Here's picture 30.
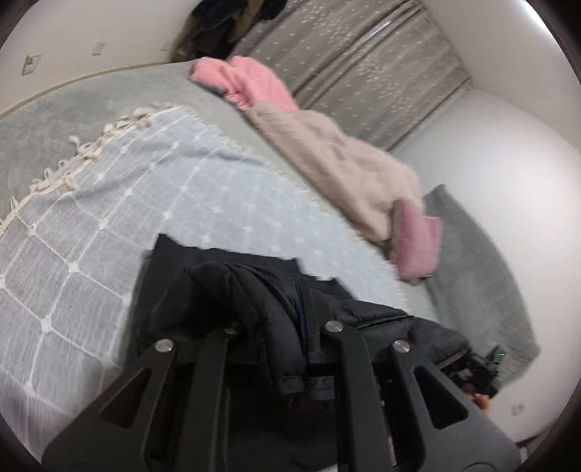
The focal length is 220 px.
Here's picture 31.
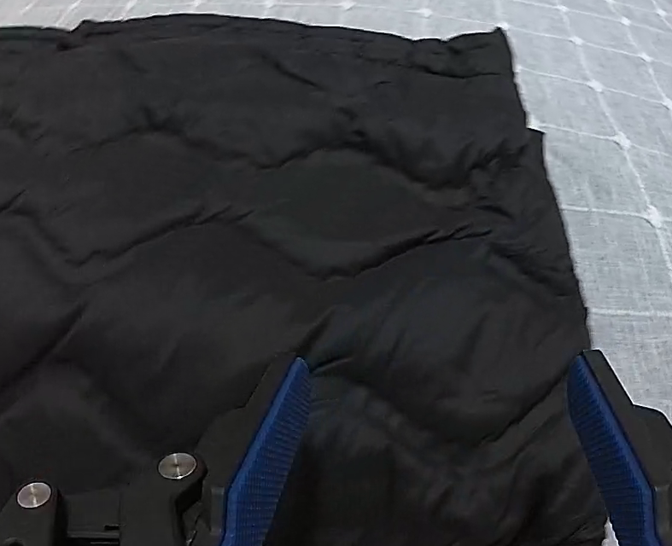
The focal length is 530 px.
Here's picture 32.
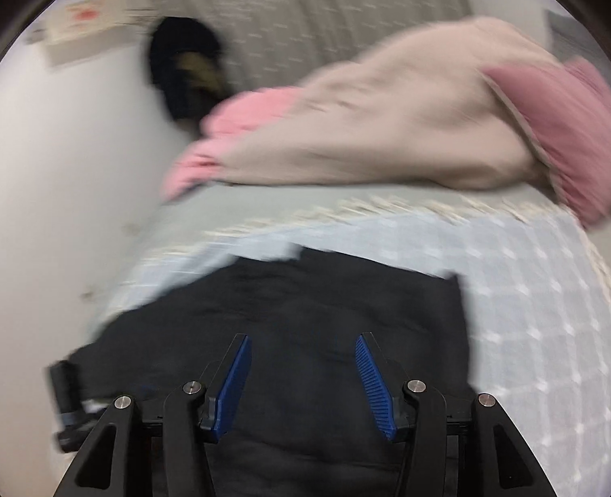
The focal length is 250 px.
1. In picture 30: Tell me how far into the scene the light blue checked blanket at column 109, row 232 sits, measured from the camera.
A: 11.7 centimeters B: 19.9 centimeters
B: 19.9 centimeters
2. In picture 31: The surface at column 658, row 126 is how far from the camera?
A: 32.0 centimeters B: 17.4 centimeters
A: 32.0 centimeters
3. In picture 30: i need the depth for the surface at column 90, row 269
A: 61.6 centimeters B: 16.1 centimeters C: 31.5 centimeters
B: 16.1 centimeters
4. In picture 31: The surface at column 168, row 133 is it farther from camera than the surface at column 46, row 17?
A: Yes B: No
B: No
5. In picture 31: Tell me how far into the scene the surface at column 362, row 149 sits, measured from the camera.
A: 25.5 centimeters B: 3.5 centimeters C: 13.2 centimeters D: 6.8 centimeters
A: 25.5 centimeters
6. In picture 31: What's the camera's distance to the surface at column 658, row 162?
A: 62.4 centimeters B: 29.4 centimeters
B: 29.4 centimeters
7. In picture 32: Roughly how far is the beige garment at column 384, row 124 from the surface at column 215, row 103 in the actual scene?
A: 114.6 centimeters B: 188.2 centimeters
B: 188.2 centimeters
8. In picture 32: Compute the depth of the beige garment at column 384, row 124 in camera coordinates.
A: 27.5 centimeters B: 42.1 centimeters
B: 42.1 centimeters
